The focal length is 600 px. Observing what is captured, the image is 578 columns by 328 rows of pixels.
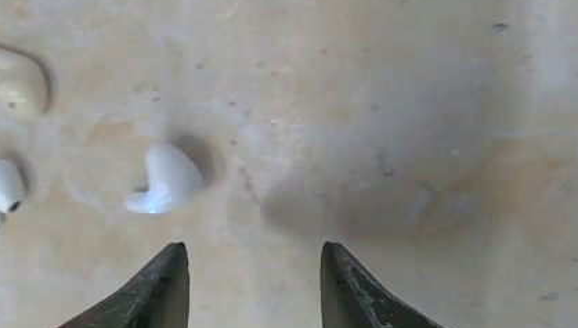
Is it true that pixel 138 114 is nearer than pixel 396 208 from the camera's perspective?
No

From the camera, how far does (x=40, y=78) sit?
7.26 inches

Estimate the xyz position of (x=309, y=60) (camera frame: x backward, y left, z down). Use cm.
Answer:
(-14.7, -0.5, -2.5)

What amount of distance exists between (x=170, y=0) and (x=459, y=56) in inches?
3.05

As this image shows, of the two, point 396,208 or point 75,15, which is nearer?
point 396,208

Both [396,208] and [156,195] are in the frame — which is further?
[156,195]

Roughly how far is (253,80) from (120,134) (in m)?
0.05

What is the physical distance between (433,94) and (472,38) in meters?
0.01

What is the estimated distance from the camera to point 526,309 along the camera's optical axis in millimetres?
138

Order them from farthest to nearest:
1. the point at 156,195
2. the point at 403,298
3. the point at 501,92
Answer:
the point at 156,195
the point at 403,298
the point at 501,92

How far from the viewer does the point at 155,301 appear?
0.331ft

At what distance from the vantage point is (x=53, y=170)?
0.647ft

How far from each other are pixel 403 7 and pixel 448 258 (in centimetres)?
5.9

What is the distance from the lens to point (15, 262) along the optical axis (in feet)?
0.72

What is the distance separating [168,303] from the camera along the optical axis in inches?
4.20

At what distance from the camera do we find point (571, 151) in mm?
126

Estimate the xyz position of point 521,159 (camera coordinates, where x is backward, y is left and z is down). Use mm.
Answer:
(-131, -50, -1)

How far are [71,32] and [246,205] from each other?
0.248 feet

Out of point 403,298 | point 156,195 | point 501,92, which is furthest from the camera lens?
point 156,195

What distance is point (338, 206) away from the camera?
153 mm

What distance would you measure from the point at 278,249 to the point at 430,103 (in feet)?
0.19

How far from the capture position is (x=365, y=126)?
14.5cm

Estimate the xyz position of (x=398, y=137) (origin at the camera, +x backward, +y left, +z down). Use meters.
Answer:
(-0.142, -0.026, -0.006)
